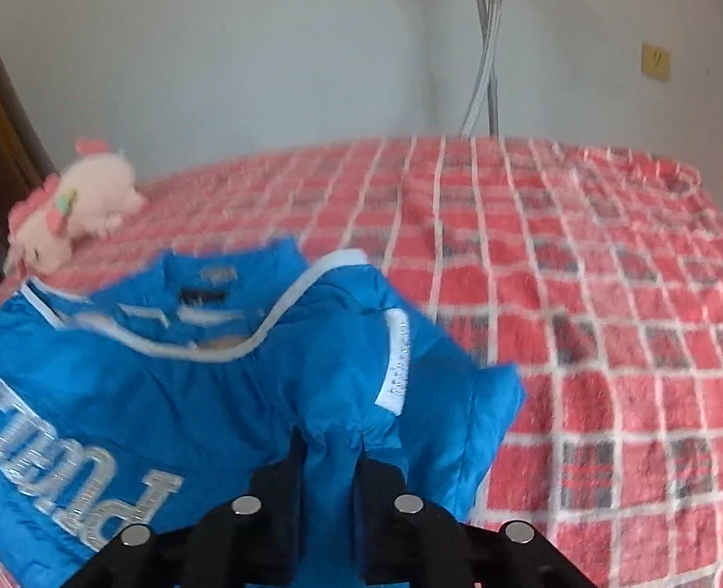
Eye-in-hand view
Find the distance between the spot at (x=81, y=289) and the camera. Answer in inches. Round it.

approximately 17 in

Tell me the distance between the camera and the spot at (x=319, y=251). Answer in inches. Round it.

approximately 14 in

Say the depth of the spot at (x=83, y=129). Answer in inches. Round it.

approximately 44 in

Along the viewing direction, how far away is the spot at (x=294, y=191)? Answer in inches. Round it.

approximately 19 in

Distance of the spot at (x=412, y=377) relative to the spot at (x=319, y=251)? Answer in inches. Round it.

approximately 8 in

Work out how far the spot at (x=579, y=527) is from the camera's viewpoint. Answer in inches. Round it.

approximately 6 in

